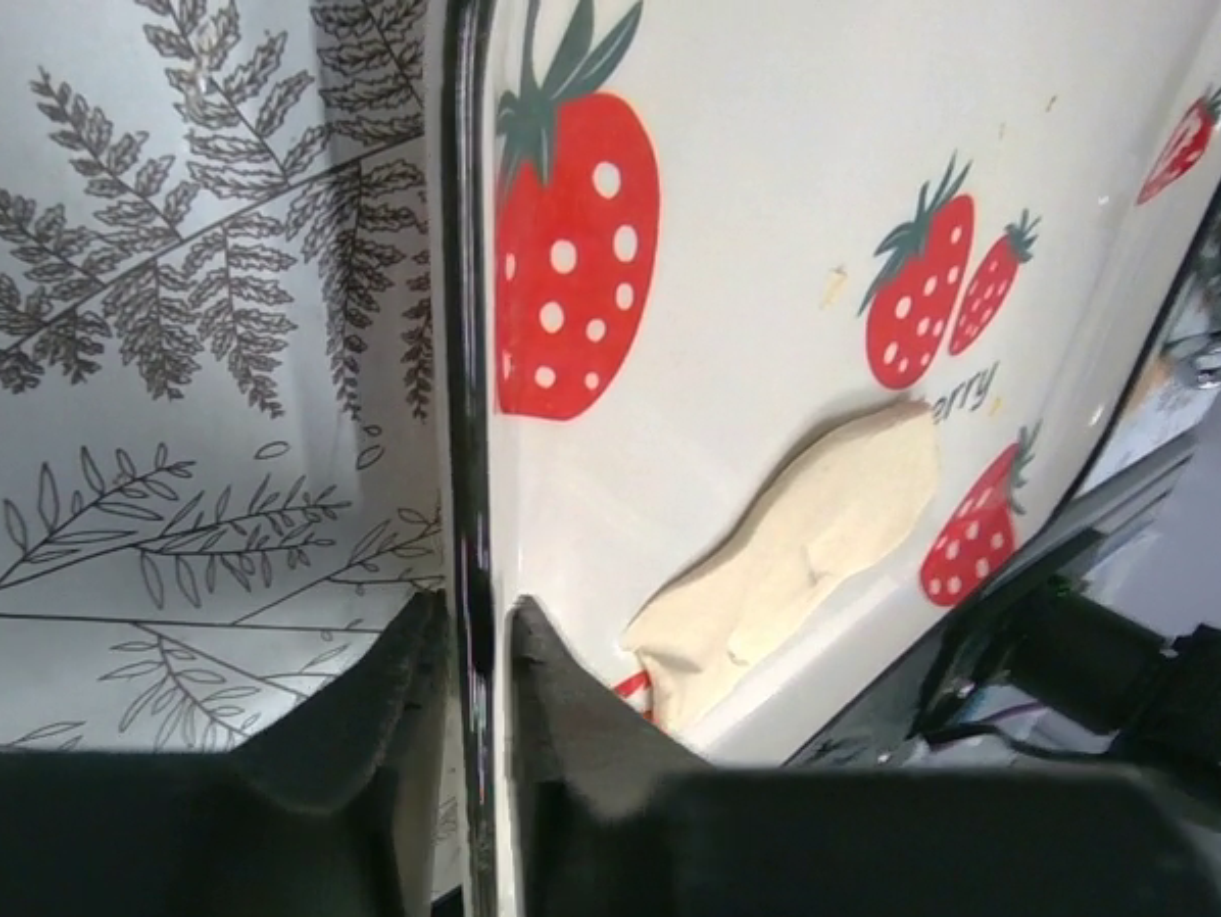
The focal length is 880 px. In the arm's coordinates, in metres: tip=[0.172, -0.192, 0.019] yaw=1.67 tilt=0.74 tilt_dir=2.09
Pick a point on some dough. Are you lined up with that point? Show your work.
Dough: pixel (838, 511)
Spot straight below the gripper: (434, 579)
Error right in the image ≈ 0.132 m
Error up in the image ≈ -0.039 m, ignoring height (the point only appears above the landing spot because of the viewpoint)
Image right, in the arm's axes = (cos(yaw), sin(yaw)) = (cos(1.67), sin(1.67)) = (-0.099, 0.995)
Image up, in the arm's axes = (-sin(yaw), cos(yaw)) = (-0.995, -0.099)
Move = error right * image right + error up * image up = 0.132 * (-0.099, 0.995) + (-0.039) * (-0.995, -0.099) = (0.026, 0.135) m
New position = tip + move = (0.172, -0.192) + (0.026, 0.135) = (0.198, -0.057) m
Length of the move = sqrt(0.026^2 + 0.135^2) = 0.137 m
Lined up (within 0.02 m)? 0.137 >= 0.02, so no
